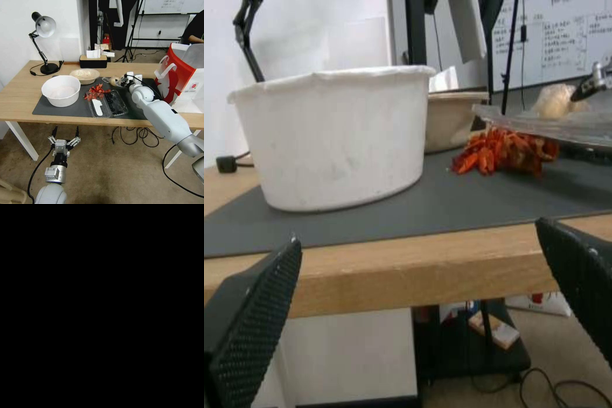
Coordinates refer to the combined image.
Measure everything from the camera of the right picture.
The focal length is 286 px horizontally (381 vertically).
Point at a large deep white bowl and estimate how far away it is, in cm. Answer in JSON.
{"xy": [334, 141], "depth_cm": 25.0}
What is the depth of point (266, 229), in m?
0.249
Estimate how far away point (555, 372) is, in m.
1.083
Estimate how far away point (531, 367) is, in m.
1.110
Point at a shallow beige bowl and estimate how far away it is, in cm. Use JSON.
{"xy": [451, 120], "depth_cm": 46.0}
